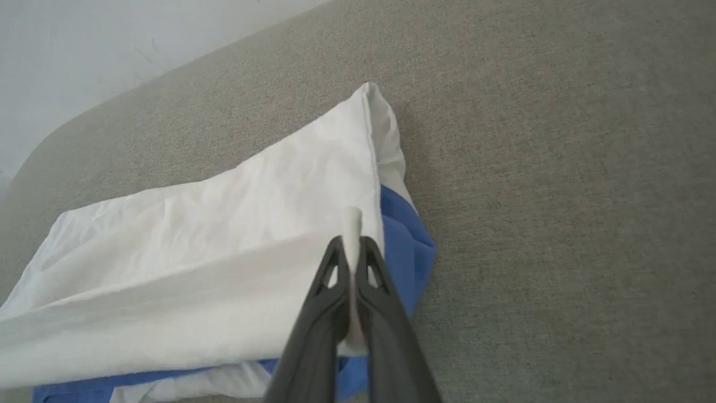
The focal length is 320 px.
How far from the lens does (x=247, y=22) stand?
56.6cm

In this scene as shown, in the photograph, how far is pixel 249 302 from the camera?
0.465 ft

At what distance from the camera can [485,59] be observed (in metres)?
0.24

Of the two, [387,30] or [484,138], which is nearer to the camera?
[484,138]

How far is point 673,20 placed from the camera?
0.20 m

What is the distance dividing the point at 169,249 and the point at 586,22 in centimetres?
31.4

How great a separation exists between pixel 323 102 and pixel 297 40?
0.13 metres

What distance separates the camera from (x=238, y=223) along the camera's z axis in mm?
193

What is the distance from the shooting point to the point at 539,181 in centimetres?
17.8

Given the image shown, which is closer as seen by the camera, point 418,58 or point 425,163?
point 425,163

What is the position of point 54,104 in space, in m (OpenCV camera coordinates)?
(-0.700, -0.226, 0.740)

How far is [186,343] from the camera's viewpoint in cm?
14.8

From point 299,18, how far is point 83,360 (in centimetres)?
38.1

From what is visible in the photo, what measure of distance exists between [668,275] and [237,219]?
219 mm

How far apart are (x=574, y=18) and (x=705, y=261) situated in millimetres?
178

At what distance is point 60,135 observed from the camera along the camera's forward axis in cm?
53.4

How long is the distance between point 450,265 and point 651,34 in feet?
0.63

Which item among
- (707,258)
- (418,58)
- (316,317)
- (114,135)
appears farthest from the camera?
(114,135)

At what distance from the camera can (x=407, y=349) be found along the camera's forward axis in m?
0.06

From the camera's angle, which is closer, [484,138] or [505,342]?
[505,342]

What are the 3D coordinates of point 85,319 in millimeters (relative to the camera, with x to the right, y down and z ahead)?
(-160, 69, 179)

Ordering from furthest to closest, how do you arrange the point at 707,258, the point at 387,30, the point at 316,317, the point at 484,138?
the point at 387,30 → the point at 484,138 → the point at 707,258 → the point at 316,317

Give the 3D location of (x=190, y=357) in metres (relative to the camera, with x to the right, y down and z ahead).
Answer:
(-0.080, 0.075, 0.147)
